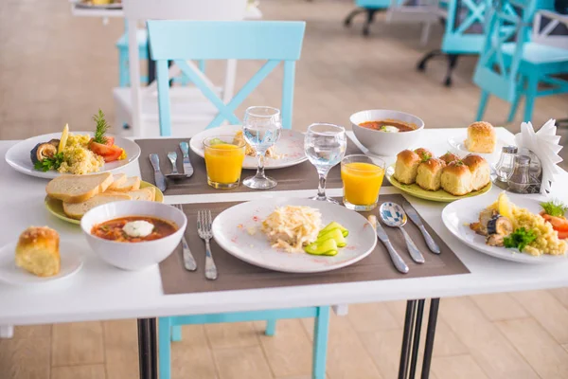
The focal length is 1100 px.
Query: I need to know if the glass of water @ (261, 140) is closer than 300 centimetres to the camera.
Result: yes
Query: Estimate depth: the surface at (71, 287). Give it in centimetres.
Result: Maybe 151.8 centimetres.
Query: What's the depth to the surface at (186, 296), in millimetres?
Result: I'd say 1514 millimetres.
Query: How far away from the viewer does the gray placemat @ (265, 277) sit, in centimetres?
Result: 156.2 centimetres from the camera.
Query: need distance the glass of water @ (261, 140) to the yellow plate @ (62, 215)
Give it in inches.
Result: Approximately 14.8 inches.
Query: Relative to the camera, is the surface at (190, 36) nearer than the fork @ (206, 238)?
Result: no
